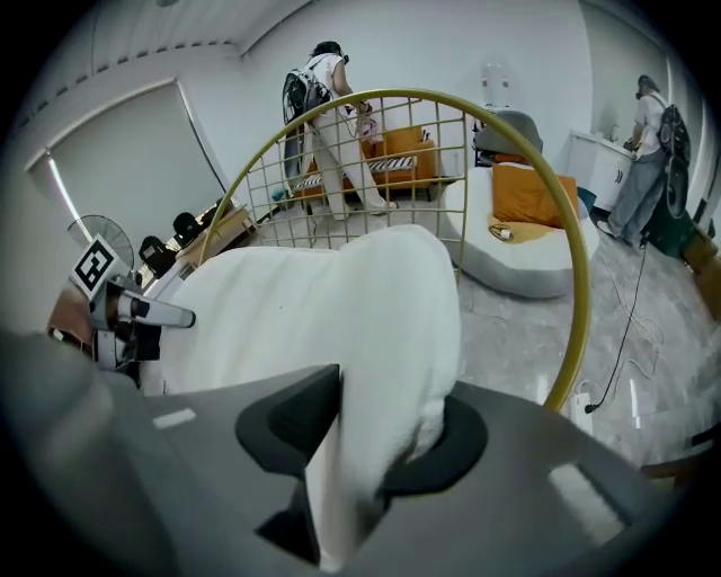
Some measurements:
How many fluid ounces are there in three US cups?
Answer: There are 24 US fluid ounces in three US cups.
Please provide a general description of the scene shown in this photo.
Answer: The photo shows a bright indoor room with pale walls and a shiny grey floor, seen through a wide-angle lens. A gripper in the foreground holds soft white material beside a round gold-coloured frame with a wire grid. Two people wearing backpacks stand further back, near orange and white seating and a white cabinet.
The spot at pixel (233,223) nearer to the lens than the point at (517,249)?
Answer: no
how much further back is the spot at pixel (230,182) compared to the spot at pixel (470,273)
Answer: The spot at pixel (230,182) is 35.9in farther back.
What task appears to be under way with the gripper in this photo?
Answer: Gripping or handling a soft white item.
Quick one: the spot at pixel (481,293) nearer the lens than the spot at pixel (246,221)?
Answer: yes
